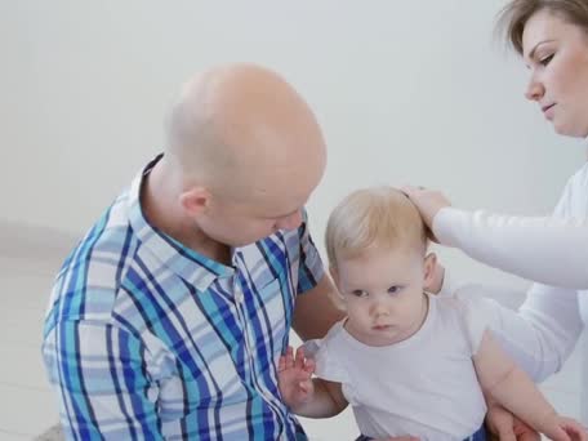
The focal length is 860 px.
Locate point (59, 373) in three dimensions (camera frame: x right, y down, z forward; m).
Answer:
(-0.25, 0.16, 0.93)

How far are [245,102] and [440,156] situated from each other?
5.90 ft

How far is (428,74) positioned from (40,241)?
1.58 m

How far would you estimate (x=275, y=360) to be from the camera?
1143 mm

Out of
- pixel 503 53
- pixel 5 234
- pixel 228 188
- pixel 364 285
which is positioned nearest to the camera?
pixel 228 188

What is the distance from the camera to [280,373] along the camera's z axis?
1.17 m

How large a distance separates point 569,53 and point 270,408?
2.16ft

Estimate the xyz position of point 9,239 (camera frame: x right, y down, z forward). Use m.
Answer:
(-1.07, 0.07, 3.24)

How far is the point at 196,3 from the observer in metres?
2.76

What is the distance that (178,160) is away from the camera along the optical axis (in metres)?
0.95

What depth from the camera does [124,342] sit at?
0.92 m

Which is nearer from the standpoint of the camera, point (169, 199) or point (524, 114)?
point (169, 199)

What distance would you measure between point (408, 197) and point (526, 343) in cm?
35

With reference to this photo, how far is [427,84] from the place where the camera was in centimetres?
258

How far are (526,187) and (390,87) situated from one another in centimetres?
51

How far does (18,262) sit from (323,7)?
1.47 metres

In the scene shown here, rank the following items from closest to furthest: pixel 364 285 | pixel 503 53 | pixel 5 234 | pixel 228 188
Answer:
pixel 228 188
pixel 364 285
pixel 503 53
pixel 5 234

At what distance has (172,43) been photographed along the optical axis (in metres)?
2.82

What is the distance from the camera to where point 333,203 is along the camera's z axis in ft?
9.13

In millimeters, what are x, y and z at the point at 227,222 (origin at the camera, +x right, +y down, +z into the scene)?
(-74, 2, 958)

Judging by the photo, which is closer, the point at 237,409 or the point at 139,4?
the point at 237,409

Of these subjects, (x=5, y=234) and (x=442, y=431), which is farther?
(x=5, y=234)

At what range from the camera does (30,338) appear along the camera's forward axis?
2492 mm
